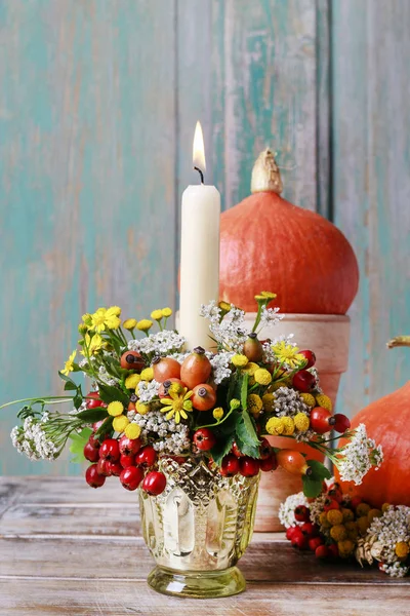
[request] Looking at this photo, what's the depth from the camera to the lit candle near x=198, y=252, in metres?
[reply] 0.669 metres
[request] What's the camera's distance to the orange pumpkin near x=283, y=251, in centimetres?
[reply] 82.1 centimetres
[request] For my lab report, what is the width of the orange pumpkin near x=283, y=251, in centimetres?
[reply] 11.3 centimetres
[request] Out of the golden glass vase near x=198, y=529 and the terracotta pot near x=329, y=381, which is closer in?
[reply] the golden glass vase
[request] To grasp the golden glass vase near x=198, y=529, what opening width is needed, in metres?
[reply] 0.064 metres
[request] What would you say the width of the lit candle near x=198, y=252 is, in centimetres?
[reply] 2.2 centimetres
